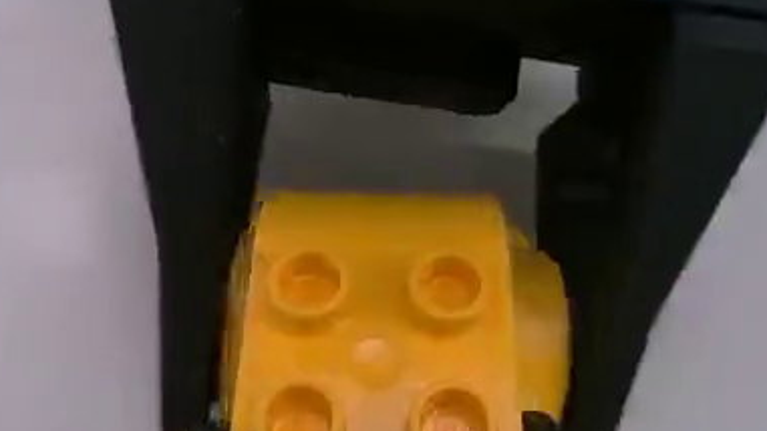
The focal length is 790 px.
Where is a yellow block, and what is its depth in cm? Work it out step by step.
Location: (399, 329)
Edge pixels: (232, 421), (520, 429)
Span in the image = sqrt((520 - 232)^2 + (429 - 421)^2) = 288 px
Physical span ≈ 3.2 cm
Depth = focal length * physical span / span in the image = 790 * 3.2 / 288 = 8.8 cm
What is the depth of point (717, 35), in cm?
11.0
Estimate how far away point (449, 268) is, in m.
0.10
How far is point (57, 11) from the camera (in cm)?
20.0
